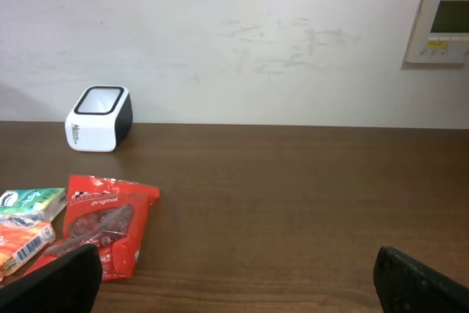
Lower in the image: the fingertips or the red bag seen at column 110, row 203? The fingertips
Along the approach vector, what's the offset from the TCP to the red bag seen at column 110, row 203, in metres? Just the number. 0.205
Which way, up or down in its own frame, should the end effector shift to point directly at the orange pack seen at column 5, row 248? down
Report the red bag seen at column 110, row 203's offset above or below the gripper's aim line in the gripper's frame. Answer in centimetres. down 11.7
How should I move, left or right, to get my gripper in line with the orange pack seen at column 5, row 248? left
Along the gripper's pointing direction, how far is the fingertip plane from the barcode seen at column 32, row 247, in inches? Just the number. 6.0
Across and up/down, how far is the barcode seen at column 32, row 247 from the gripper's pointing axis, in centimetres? left 21.3; down 13.7
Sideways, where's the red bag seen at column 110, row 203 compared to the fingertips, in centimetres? left 14.9
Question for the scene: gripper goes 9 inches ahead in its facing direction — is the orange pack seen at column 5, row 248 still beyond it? Nope
